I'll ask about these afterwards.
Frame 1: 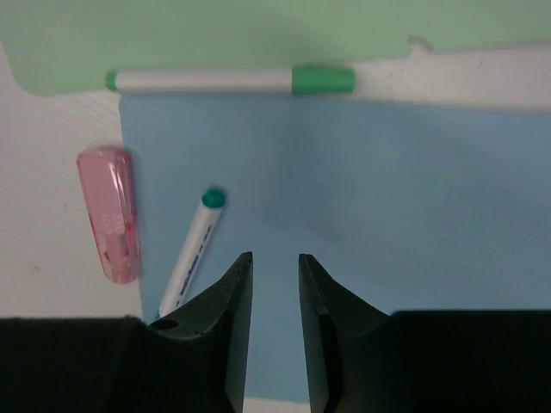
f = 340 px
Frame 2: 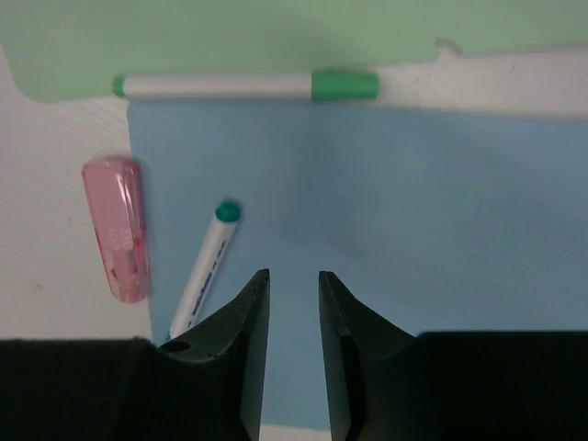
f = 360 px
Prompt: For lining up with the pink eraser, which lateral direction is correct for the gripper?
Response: left

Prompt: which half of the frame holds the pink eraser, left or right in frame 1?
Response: left

